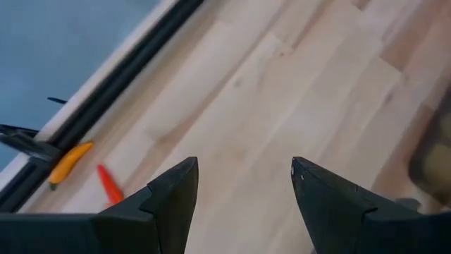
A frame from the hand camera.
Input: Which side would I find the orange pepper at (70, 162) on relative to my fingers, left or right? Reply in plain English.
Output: To center on the orange pepper at (70, 162), the arm must translate left.
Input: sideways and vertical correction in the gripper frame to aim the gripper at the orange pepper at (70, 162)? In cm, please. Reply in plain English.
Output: In the tool frame, pointing the fingers straight at the orange pepper at (70, 162) calls for a shift of 19.1 cm left and 7.0 cm down.
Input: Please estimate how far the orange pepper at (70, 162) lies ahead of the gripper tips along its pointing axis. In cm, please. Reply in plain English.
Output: The forward offset of the orange pepper at (70, 162) from the gripper's fingertips along the tool axis is 13.6 cm.
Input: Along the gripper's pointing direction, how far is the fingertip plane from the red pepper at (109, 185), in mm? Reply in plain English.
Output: Projected onto the approach axis, the distance from the fingertips to the red pepper at (109, 185) comes to 131 mm.
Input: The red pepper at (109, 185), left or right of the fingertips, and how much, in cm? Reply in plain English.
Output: The sideways correction needed to align the end effector with the red pepper at (109, 185) is 14.8 cm left.
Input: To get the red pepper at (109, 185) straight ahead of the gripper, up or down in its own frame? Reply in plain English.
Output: In the gripper frame, the vertical direction toward the red pepper at (109, 185) is down.
